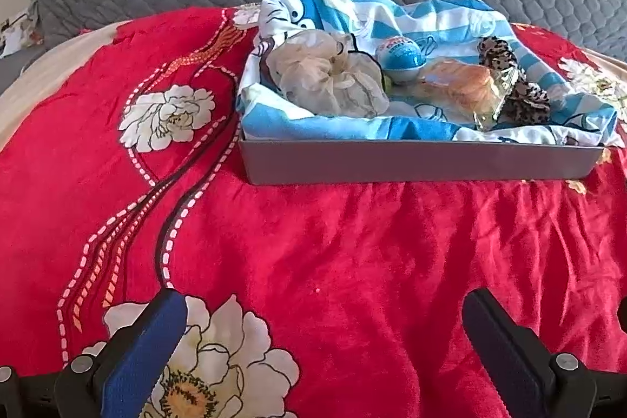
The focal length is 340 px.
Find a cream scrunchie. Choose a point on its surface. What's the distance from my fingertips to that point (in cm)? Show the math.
Where the fingertips would meet: pixel (327, 282), depth ≈ 13.1 cm
Cream scrunchie: pixel (328, 76), depth ≈ 22.3 cm
Forward = object depth − fingertip depth = 22.3 − 13.1 = 9.2 cm
Right of the fingertips ≈ 0.1 cm
Down from the fingertips ≈ -11.7 cm
Straight-line distance = √(forward² + right² + down²) = √(9.2² + 0.1² + (-11.7)²) = 14.9 cm
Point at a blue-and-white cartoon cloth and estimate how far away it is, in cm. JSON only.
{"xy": [333, 3], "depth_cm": 31.5}
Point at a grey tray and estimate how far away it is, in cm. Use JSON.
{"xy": [414, 163], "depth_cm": 22.1}
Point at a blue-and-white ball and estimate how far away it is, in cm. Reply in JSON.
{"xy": [401, 58], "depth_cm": 28.1}
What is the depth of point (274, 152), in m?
0.209
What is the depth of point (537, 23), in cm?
58.7
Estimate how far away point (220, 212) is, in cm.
20.8
